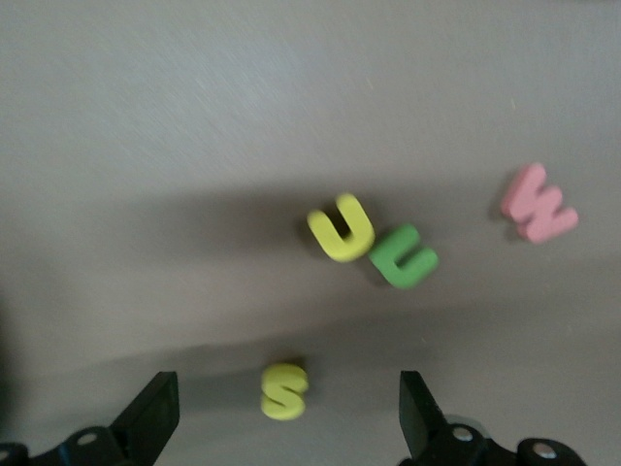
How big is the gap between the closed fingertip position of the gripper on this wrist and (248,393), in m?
0.029

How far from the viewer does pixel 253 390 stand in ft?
0.588

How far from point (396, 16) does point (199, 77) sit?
8.3 centimetres

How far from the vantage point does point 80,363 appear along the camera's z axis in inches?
6.54

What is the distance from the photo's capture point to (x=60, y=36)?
0.455 ft

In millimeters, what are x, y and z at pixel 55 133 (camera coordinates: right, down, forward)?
(-101, -41, 146)

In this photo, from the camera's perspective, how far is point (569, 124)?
0.551 feet

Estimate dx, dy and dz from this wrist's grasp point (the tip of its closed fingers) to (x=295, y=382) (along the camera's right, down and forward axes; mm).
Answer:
(2, 5, 9)

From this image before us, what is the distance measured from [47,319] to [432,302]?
0.566 feet

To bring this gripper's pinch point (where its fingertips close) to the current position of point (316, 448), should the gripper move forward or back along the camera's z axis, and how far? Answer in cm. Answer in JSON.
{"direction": "forward", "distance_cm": 2.6}

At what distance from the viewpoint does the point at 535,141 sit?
0.551ft

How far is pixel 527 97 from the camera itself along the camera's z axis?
163mm

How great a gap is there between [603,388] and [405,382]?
0.141 meters

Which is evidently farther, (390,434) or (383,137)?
(390,434)

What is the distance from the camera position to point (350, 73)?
0.153 metres

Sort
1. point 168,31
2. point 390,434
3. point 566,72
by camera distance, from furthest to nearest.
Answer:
1. point 390,434
2. point 566,72
3. point 168,31

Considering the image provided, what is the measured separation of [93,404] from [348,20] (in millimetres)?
201

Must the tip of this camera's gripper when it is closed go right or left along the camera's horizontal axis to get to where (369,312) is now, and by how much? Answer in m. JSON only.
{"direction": "right", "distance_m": 0.037}

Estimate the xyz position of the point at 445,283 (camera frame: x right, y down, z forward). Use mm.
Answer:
(63, 22, 178)

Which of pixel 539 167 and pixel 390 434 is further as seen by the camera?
pixel 390 434

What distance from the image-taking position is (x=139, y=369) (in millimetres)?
170

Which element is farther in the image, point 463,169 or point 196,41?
point 463,169

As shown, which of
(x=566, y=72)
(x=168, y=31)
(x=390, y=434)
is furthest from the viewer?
(x=390, y=434)

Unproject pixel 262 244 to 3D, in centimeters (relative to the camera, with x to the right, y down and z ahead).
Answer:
(-2.2, 0.3, 16.5)

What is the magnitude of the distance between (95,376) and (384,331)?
0.440 feet

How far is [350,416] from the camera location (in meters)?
0.188

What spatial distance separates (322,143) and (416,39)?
0.057 metres
